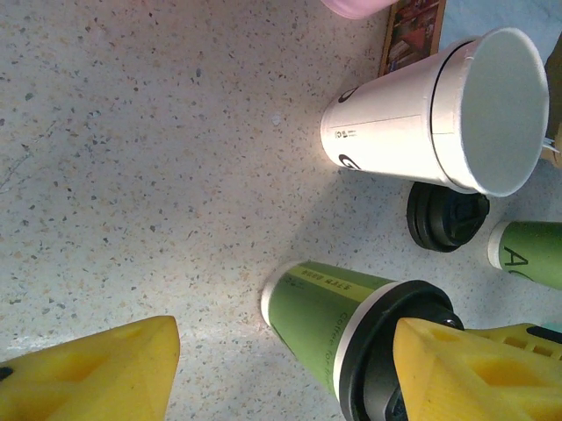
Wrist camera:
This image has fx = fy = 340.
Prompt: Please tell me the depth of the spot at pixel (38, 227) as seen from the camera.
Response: 7.4 inches.

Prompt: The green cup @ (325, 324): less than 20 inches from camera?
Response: Yes.

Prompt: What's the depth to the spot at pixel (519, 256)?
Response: The depth is 15.2 inches.

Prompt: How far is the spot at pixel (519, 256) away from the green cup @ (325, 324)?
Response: Around 12.4 inches.

